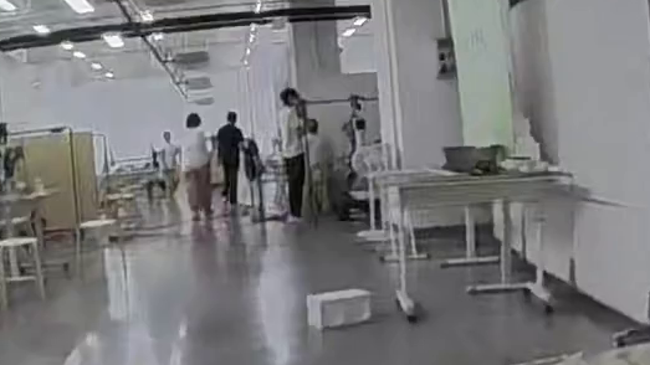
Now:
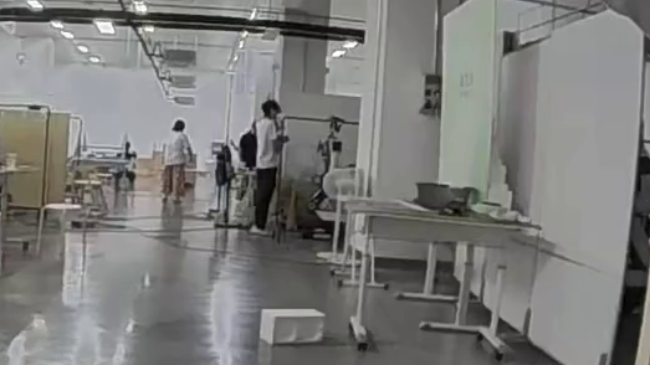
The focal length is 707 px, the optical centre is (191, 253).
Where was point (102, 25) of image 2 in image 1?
[111, 39]
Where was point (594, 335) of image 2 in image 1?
[640, 275]
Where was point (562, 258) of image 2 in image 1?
[598, 202]
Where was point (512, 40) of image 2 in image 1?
out of view
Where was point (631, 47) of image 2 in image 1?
out of view
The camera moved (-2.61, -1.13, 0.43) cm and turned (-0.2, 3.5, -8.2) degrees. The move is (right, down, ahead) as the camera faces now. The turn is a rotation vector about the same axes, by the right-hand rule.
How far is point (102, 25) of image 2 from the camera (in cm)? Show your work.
Same point in image 1: (111, 39)
Lens distortion: too large to triangulate
Estimated depth ≈ 781.4 cm
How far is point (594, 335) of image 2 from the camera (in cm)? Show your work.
Same point in image 1: (640, 275)
Lens distortion: too large to triangulate
Estimated depth ≈ 288.9 cm
